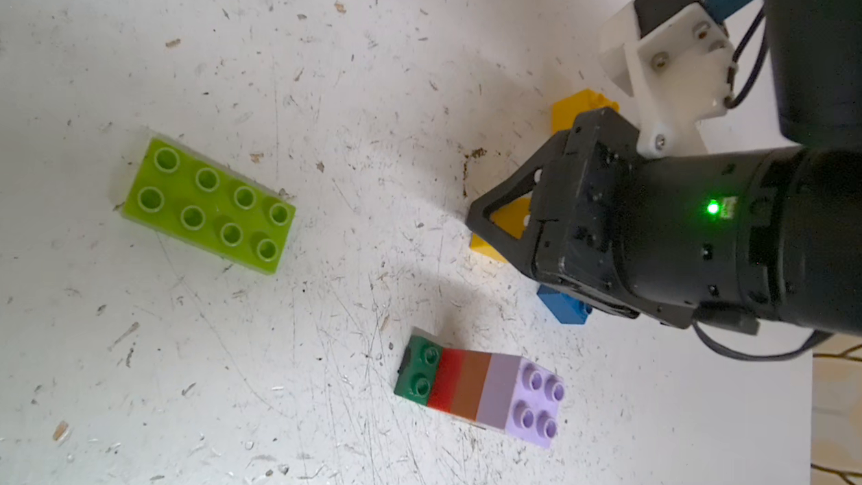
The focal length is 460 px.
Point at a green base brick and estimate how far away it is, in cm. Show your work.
Position in the image: (200, 204)
Endpoints: (196, 246), (227, 172)
Size in the image = √((227 - 196)² + (246 - 172)²) = 80 px
Real size ≈ 3.2 cm
Distance from the camera = focal length × real size / size in the image = 460 × 3.2 / 80 = 18.4 cm
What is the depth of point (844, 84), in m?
0.115
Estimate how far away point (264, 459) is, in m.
0.207
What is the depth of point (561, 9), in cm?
33.8
